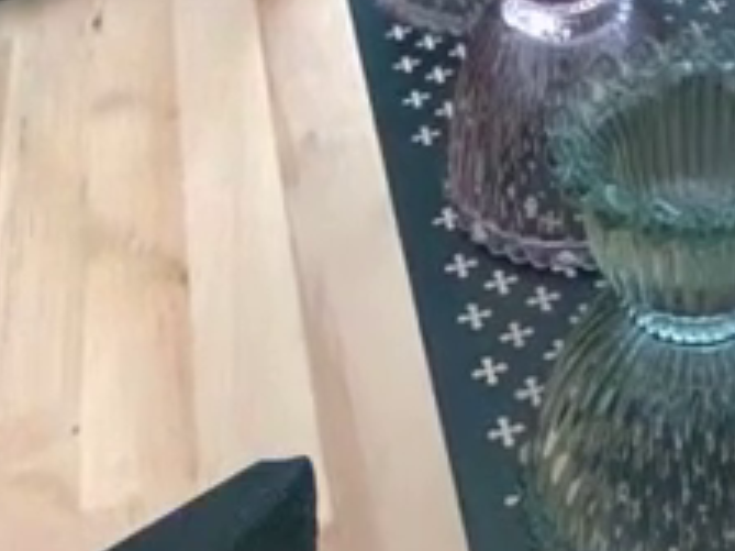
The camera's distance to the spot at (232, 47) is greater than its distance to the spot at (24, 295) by 0.09 m.
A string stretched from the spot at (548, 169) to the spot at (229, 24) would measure 0.40 m.
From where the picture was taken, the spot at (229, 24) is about 0.60 m away.
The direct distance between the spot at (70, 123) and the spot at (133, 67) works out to 0.05 m.
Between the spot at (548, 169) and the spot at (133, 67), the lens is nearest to the spot at (548, 169).
